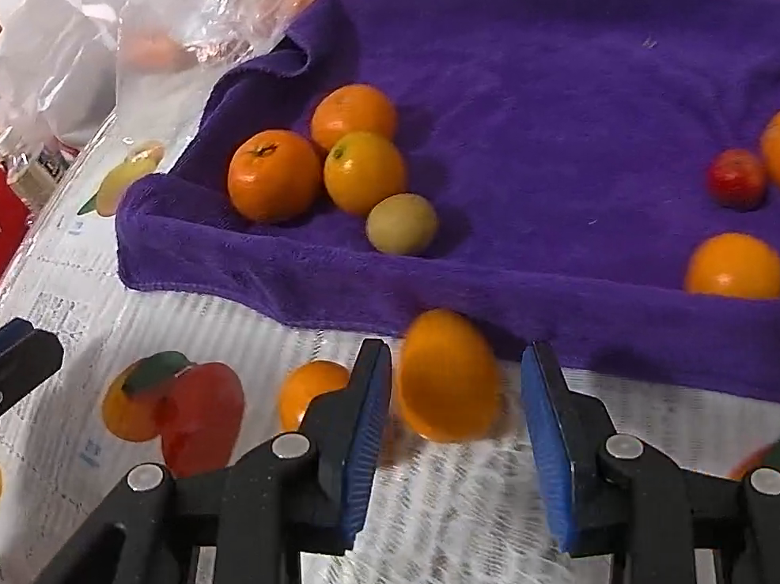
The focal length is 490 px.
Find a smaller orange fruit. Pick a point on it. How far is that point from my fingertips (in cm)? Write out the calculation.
Where the fingertips would meet: at (457, 364), depth ≈ 12.9 cm
Smaller orange fruit: at (366, 173), depth ≈ 18.3 cm
Ahead = object depth − fingertip depth = 18.3 − 12.9 = 5.4 cm
Right of the fingertips ≈ -3.4 cm
Down from the fingertips ≈ -5.8 cm
Straight-line distance = √(ahead² + right² + down²) = √(5.4² + (-3.4)² + (-5.8)²) = 8.6 cm
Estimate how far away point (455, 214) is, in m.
0.194
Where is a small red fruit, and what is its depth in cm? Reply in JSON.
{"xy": [736, 176], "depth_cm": 16.0}
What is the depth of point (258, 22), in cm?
29.6
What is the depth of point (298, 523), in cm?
6.2
